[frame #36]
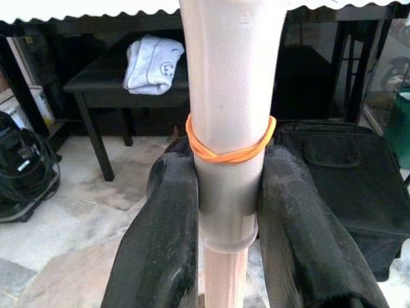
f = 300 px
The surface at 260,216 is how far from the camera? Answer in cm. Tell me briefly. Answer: The surface at 260,216 sits about 8.6 centimeters away.
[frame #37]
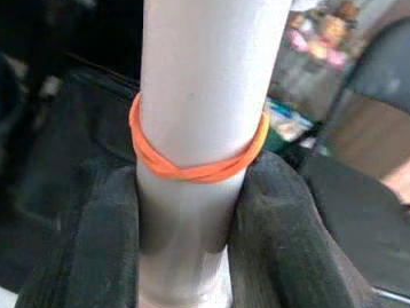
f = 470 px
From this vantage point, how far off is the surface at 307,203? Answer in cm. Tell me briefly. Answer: Close to 8.0 centimeters.
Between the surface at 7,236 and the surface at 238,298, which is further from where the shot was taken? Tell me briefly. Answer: The surface at 7,236 is the more distant one.
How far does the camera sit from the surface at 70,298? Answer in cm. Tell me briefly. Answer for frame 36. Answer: It's roughly 89.9 centimeters from the lens.
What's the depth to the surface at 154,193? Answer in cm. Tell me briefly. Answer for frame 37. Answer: Around 8.3 centimeters.
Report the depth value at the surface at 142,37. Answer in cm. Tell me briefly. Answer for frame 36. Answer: The camera is 100.5 centimeters from the surface at 142,37.
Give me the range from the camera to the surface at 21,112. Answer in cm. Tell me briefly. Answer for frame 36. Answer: 132.9 centimeters.
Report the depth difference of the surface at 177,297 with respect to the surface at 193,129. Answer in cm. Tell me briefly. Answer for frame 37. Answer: Around 3.3 centimeters deeper.
